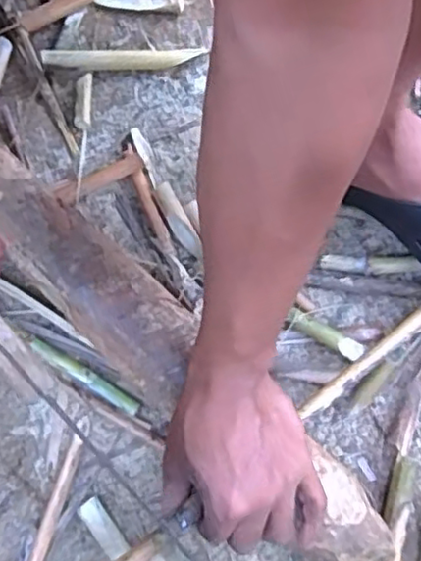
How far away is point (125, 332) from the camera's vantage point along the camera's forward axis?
477 millimetres

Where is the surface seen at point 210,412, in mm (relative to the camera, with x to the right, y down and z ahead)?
(0, 83, 420)

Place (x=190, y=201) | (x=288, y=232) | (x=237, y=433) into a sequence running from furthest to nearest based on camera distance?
(x=190, y=201), (x=237, y=433), (x=288, y=232)

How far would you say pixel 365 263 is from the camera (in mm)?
529

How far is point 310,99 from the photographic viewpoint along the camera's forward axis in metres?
0.275

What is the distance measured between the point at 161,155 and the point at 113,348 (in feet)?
0.578

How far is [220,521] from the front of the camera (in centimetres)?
41.4

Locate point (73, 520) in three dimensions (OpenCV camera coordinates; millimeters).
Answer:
(-105, 183, 513)

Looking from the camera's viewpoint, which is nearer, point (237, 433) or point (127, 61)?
point (237, 433)

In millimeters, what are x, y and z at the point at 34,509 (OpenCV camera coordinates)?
(-135, 176, 518)

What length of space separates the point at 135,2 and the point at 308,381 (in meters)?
0.373

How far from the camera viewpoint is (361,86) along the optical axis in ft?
0.893

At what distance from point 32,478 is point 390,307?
1.028 ft

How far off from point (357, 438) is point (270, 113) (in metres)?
0.320

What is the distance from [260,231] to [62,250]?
0.203m

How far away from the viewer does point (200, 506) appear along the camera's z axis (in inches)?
17.12

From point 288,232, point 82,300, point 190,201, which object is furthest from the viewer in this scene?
point 190,201

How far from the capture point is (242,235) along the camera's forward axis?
1.089 ft

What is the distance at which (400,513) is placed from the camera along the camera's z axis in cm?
49.2

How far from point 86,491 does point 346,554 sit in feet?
0.651

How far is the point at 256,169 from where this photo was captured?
300mm

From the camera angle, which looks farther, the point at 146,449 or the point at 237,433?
the point at 146,449

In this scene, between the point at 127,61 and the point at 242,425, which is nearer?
the point at 242,425
